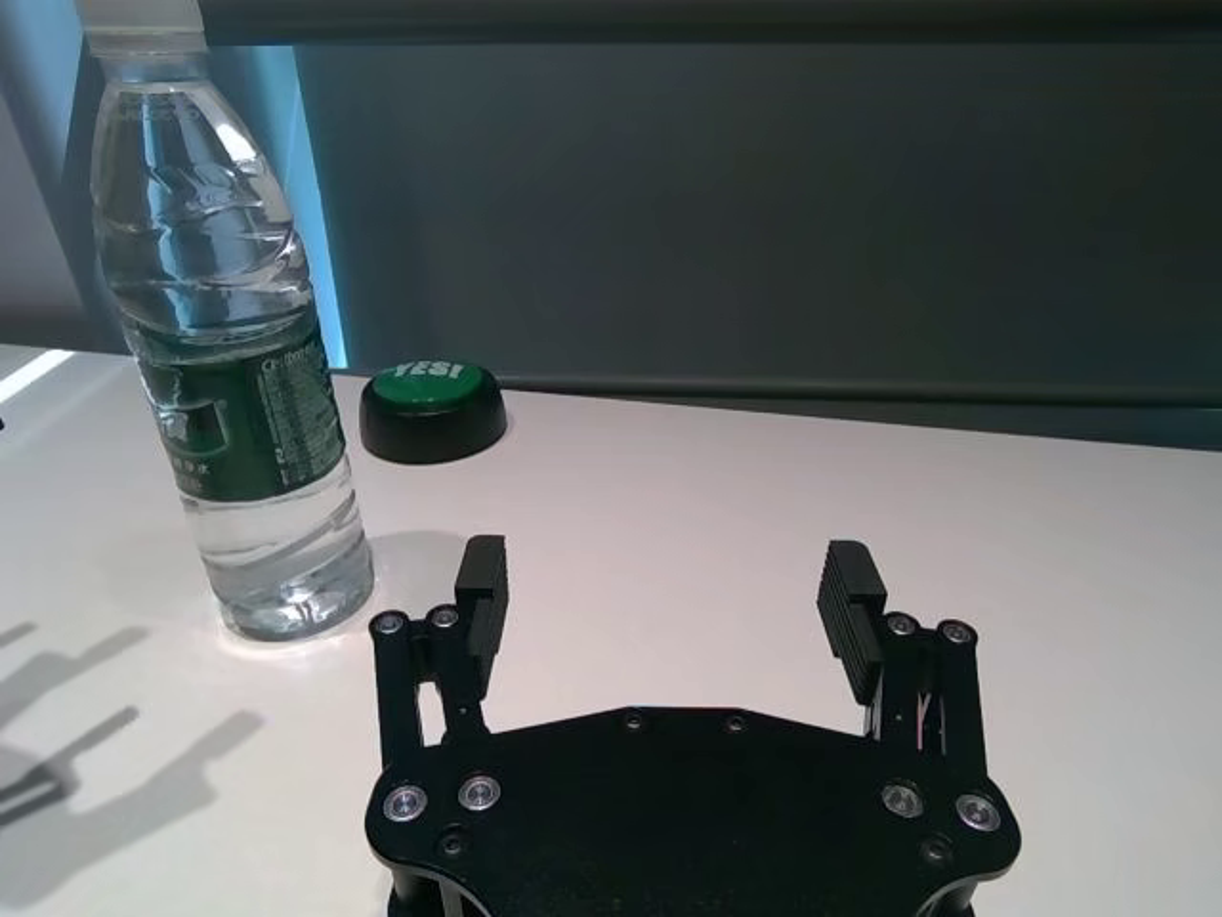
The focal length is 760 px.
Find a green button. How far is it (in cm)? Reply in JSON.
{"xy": [426, 383], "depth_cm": 42.8}
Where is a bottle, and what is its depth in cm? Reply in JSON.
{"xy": [205, 272], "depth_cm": 23.3}
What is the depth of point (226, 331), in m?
0.24
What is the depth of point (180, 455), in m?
0.26
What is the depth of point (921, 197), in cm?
87.7
